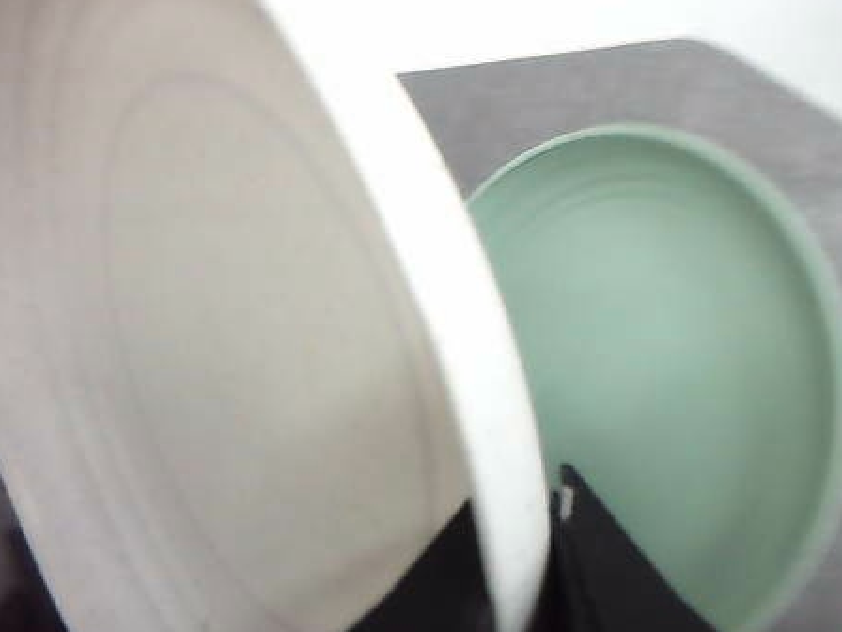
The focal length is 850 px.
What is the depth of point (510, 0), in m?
0.768
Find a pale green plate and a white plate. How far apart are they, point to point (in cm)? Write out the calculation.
Pale green plate: at (683, 330), depth ≈ 33.3 cm
White plate: at (232, 330), depth ≈ 17.0 cm
Gap across the image ≈ 11.9 cm
Depth gap = 33.3 − 17.0 = 16.3 cm
Total distance = √(gap across the image² + depth gap²) = √(11.9² + 16.3²) = 20.2 cm
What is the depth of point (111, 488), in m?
0.229
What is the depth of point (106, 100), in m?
0.173
